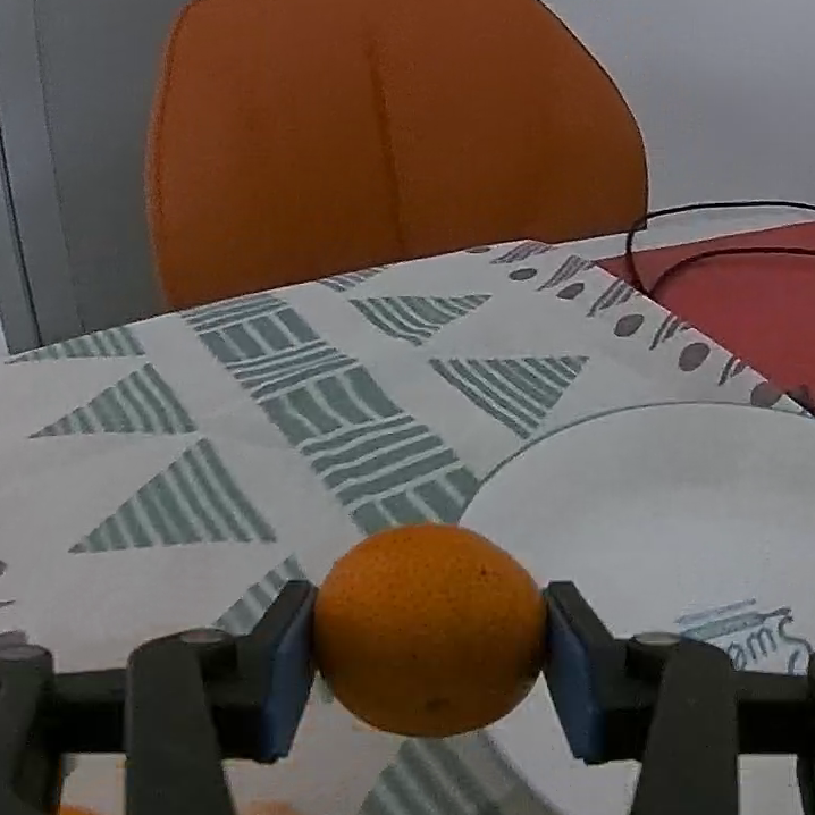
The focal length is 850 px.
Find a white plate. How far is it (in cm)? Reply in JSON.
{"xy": [716, 521], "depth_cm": 29.9}
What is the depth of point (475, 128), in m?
0.767
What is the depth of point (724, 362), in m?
0.391
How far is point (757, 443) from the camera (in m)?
0.310
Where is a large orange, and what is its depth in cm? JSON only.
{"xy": [427, 638], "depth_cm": 12.8}
